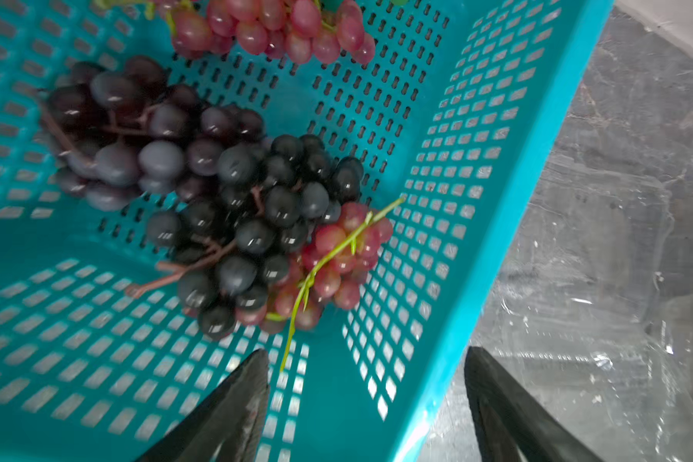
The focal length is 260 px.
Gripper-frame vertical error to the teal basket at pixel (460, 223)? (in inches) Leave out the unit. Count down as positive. -1
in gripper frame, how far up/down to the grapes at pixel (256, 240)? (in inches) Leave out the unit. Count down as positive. -1
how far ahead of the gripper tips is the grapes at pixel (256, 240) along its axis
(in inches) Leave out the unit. 2
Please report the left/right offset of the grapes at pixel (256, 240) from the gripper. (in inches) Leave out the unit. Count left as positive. 2
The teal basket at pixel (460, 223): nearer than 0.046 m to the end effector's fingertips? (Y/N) N
